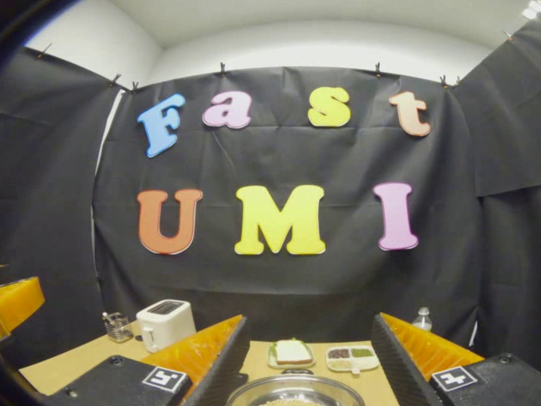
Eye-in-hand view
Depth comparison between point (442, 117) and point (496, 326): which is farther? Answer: point (442, 117)
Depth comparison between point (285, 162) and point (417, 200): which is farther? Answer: point (285, 162)
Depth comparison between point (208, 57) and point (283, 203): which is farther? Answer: point (208, 57)
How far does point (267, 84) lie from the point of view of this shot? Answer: 118.7 cm
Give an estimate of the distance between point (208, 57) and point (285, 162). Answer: 133.5 cm
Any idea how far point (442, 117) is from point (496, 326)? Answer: 114.7 cm
